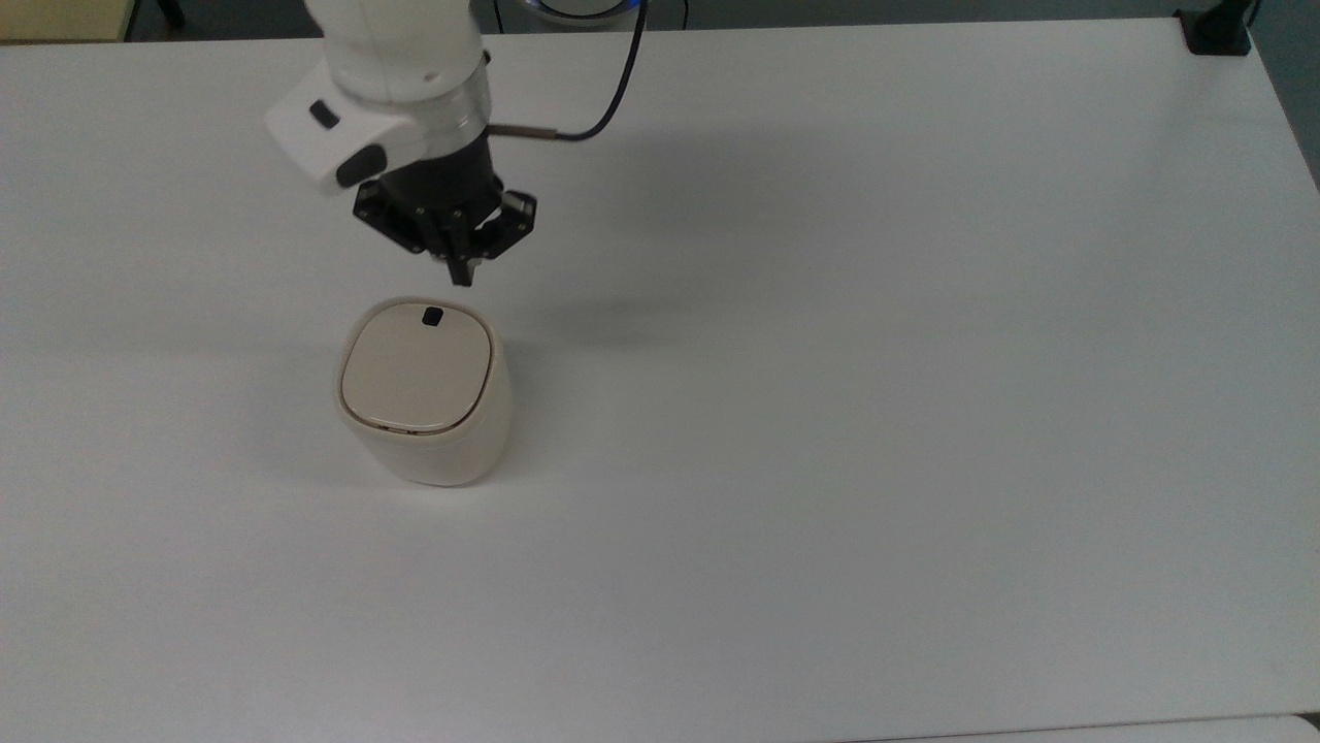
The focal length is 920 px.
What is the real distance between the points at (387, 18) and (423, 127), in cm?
7.8
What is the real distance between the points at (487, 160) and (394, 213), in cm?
10.3
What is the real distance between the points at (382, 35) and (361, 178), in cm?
9.4
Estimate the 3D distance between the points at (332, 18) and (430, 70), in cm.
5.6
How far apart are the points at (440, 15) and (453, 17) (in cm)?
1.0
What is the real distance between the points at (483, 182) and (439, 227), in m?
0.069
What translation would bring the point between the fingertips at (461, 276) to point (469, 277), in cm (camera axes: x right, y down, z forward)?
0.9, 0.2, -1.1
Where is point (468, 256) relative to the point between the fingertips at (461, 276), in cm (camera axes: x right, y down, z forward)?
1.5, -1.0, -4.6
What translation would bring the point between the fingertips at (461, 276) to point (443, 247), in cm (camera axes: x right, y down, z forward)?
-0.2, -1.6, -5.3
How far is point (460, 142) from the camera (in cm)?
55.0
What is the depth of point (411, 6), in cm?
45.4
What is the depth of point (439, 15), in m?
0.468
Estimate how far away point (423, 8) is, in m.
0.458
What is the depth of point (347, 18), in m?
0.455
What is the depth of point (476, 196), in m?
0.623
